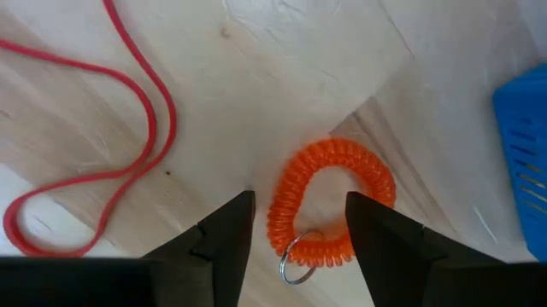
Need the left-right offset of the blue basket at x=521, y=97 wrt the fingertips. Report lengths in cm. Use signs: + is left.
-8.1
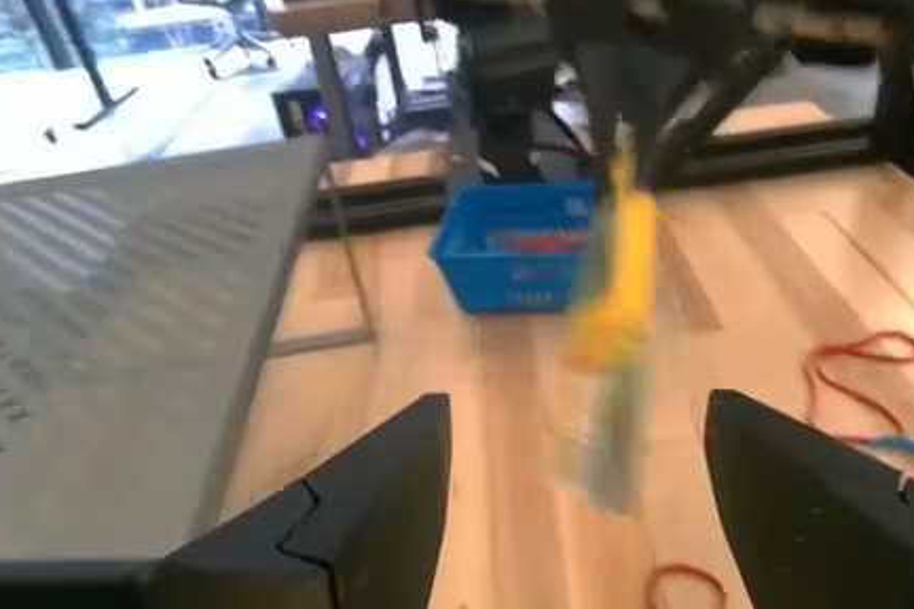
Need the left-right offset of the blue basket at x=504, y=278 wrt the fingertips. Report lengths in cm. Use signs: + is left.
2.6
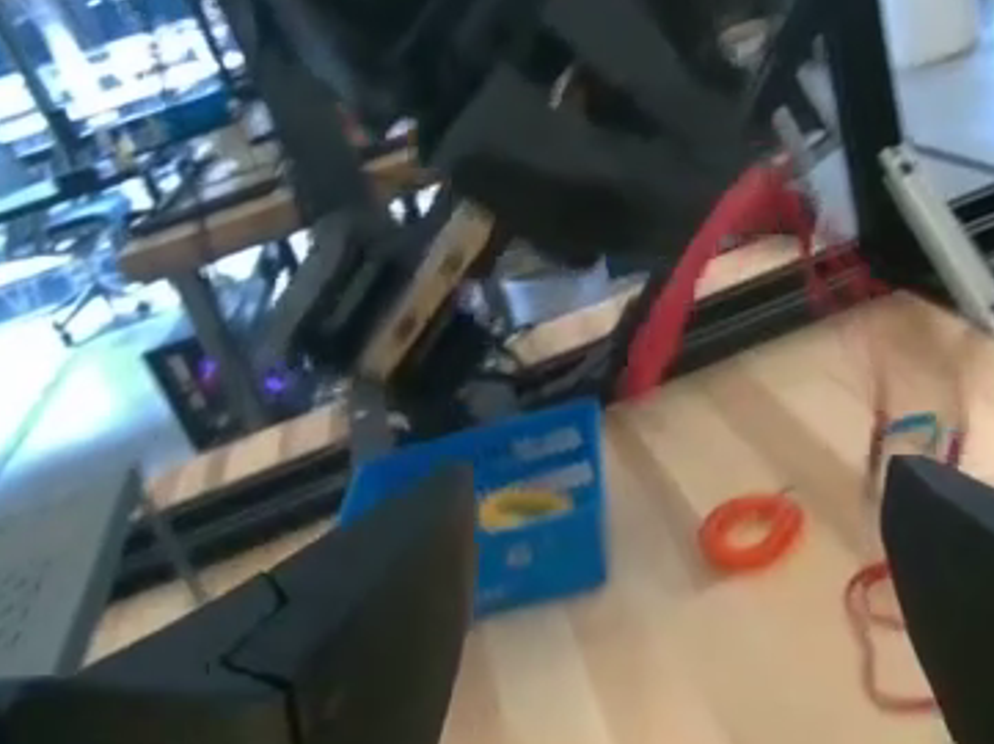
Need the left-right offset of the box at x=535, y=453 wrt the fingertips. Report lengths in cm. Positive means left.
5.8
